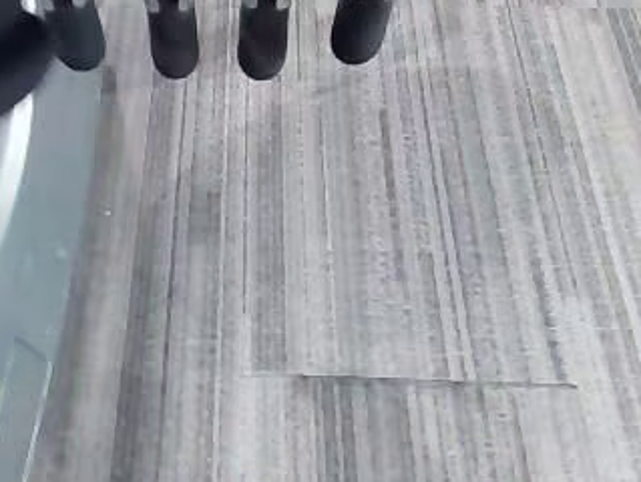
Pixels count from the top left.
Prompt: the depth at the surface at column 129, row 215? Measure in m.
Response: 0.568 m

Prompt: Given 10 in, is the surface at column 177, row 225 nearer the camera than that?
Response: Nope

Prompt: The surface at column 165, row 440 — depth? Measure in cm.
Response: 50.5 cm

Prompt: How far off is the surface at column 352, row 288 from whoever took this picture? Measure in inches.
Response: 22.1 in

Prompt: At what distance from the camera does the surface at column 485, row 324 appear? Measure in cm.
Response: 56.0 cm

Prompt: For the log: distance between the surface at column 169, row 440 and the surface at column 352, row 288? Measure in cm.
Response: 19.8 cm

